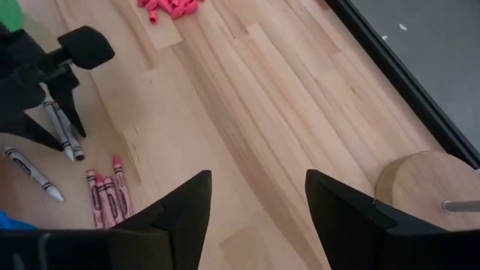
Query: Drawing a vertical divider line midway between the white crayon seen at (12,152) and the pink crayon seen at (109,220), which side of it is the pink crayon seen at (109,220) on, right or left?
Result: right
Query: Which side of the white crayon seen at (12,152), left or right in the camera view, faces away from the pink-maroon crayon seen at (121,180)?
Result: left
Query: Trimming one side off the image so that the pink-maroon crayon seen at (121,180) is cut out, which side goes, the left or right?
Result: left
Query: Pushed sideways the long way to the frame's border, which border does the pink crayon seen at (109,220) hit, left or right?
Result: right
